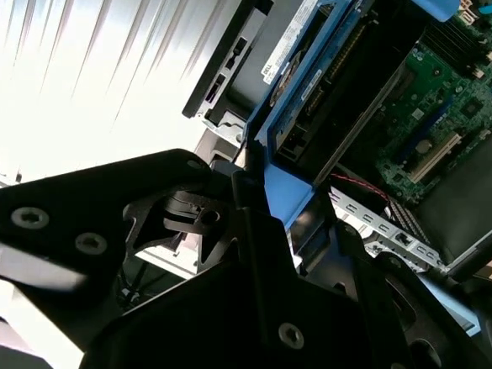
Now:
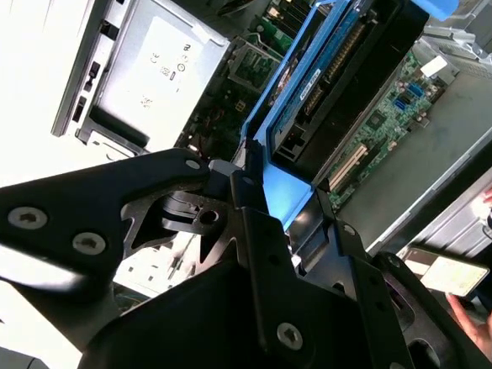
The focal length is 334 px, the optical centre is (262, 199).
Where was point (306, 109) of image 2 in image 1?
moved
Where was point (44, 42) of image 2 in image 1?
[138, 27]
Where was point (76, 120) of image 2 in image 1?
[210, 100]
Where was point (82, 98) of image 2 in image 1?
[220, 77]
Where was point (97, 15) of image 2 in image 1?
out of view
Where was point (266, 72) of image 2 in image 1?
hidden
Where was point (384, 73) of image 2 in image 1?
moved
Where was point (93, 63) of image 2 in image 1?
[240, 40]
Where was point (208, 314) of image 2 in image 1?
on the gripper
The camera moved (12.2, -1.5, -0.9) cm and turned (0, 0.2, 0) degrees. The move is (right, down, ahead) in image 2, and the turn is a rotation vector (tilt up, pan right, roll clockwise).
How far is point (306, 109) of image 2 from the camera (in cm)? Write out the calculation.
Same point in image 1: it moved, so can't triangulate
Depth ≈ 13.9 cm
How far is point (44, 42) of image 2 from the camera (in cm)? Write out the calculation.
Same point in image 1: (138, 27)
Lens distortion: small
Without the rotation = (138, 27) rotated by (0, -0.2, 0) degrees = (137, 27)
Disparity in x = 137 - 44 = 93 px
Pixels from centre = 137 - 262 = -125 px
Depth = (focal length * move right - pixels from centre * move ahead) / disparity = (334 * 12.2 - (-125) * (-0.9)) / 93 = (4074.8 - 112.5) / 93 = 3962.3 / 93 = 42.6 cm
